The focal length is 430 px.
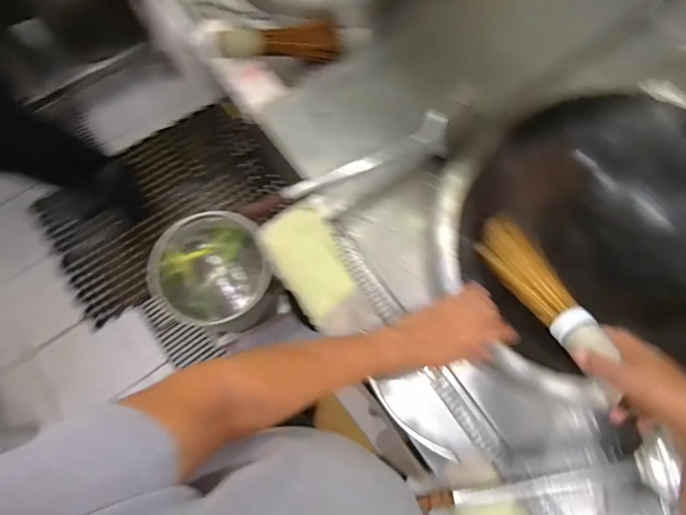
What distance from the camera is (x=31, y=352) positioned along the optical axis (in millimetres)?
1574

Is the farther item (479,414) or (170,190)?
(170,190)

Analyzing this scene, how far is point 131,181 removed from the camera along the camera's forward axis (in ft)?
5.89

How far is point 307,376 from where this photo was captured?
1.506ft

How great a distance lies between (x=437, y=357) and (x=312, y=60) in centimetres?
76.1

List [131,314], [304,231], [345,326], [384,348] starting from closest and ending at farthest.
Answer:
1. [384,348]
2. [345,326]
3. [304,231]
4. [131,314]

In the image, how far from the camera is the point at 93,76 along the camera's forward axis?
1.86m

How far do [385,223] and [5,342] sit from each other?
149.1cm

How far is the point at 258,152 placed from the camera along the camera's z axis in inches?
77.89

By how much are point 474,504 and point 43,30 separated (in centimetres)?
210.7

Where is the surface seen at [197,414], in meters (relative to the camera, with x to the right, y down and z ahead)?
(-0.127, 0.138, 0.377)

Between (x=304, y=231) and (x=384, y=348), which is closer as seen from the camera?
(x=384, y=348)

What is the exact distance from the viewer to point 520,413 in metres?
1.05

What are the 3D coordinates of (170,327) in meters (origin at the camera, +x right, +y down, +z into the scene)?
(-0.465, 0.188, 1.158)

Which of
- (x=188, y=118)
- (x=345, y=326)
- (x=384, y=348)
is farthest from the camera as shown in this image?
(x=188, y=118)

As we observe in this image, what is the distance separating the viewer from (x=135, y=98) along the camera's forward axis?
1.80 m

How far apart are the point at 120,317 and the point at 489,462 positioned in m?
1.47

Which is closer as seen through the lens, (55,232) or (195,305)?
(195,305)

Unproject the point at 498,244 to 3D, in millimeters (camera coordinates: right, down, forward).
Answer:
(231, -19, 639)

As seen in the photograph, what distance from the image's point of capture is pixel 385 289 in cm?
84.6

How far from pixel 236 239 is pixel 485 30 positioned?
796 mm

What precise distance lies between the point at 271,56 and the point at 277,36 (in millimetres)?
43

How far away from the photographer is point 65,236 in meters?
1.76
